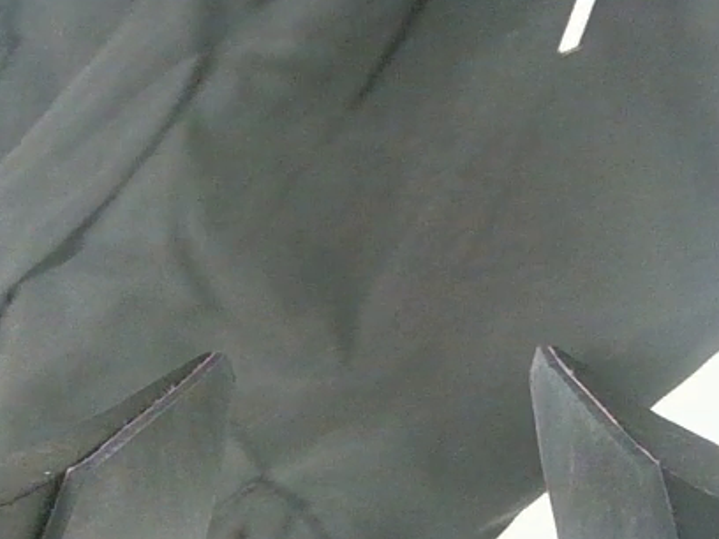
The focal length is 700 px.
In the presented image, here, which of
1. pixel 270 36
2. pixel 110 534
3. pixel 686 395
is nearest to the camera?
pixel 110 534

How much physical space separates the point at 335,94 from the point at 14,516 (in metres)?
0.196

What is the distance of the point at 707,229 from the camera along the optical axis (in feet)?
0.618

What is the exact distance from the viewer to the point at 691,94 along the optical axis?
188mm

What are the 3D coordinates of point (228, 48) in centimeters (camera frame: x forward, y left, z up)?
(26.2, 4.8, 8.2)

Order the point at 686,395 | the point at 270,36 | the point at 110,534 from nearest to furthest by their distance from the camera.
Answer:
the point at 110,534 < the point at 686,395 < the point at 270,36

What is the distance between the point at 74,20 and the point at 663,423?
0.990 feet

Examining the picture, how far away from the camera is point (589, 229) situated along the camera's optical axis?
208mm

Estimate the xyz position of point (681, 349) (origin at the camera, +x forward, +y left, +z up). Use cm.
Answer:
(19.6, -9.4, -2.3)

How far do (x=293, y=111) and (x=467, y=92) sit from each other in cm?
6.6

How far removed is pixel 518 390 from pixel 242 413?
0.360 feet

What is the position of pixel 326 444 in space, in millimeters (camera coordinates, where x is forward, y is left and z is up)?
(263, 12, -66)

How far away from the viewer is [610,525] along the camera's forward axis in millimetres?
93

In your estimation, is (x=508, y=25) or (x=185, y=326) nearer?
(x=508, y=25)

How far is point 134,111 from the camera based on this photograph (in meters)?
0.283

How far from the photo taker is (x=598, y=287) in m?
0.207

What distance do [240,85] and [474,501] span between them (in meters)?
0.169

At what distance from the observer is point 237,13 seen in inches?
10.26

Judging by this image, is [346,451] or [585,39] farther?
[346,451]

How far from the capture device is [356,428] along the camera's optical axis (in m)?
0.256

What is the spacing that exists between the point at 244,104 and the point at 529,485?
0.167 metres

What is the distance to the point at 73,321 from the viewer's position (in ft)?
0.995

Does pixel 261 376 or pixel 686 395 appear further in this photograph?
pixel 261 376
